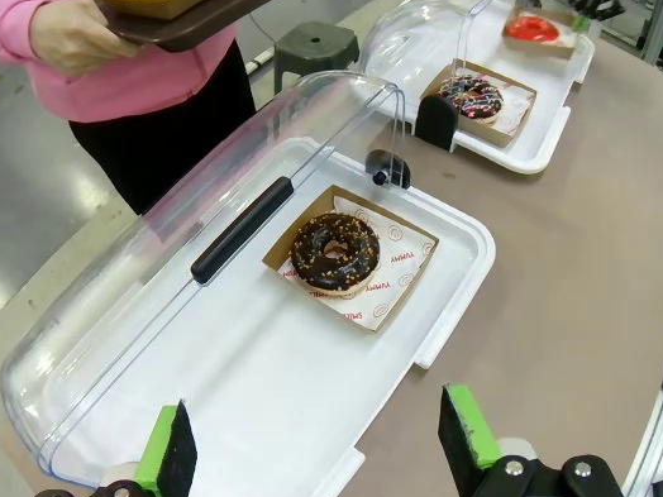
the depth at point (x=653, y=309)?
45.9 centimeters
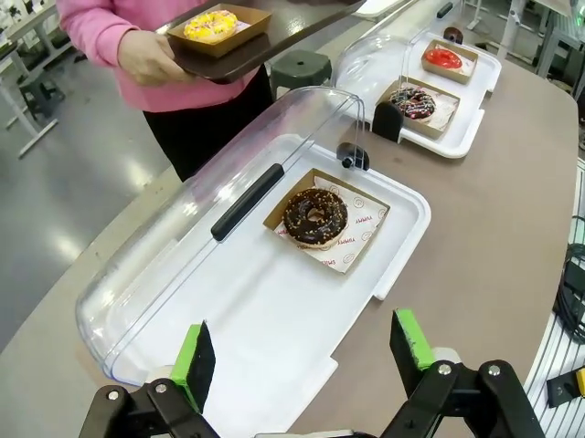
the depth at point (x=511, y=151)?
55.2 centimeters
